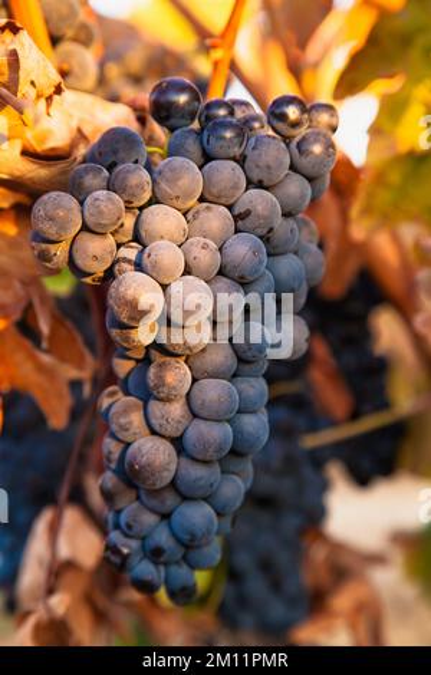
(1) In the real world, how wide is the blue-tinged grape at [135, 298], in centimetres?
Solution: Roughly 1.5cm
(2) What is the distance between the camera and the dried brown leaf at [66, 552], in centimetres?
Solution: Roughly 52.0cm
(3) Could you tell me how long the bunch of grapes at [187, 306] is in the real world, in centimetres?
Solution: Roughly 13.9cm
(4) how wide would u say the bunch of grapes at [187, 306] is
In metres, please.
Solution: Roughly 0.078m
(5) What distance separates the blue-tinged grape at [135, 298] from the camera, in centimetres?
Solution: Roughly 33.6cm
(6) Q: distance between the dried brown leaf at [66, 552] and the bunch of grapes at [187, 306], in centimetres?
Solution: Roughly 21.2cm
